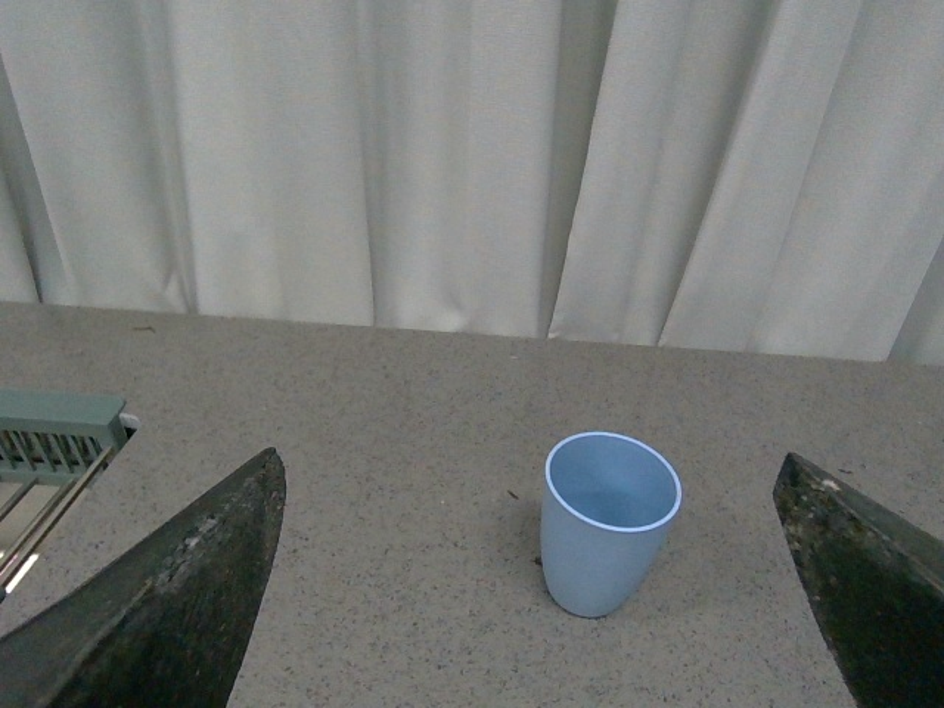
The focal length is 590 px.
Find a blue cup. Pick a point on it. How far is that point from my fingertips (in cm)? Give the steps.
Where the fingertips would meet: pixel (530, 470), depth ~ 10.2 cm
Blue cup: pixel (611, 487), depth ~ 39.5 cm
Ahead = object depth - fingertip depth = 39.5 - 10.2 = 29.3 cm
Right of the fingertips ~ 8.4 cm
Down from the fingertips ~ 6.5 cm
Total distance = sqrt(ahead**2 + right**2 + down**2) = sqrt(29.3**2 + 8.4**2 + 6.5**2) = 31.2 cm
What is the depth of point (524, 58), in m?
0.51
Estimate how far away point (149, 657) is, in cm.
6.5
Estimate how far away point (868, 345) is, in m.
0.65
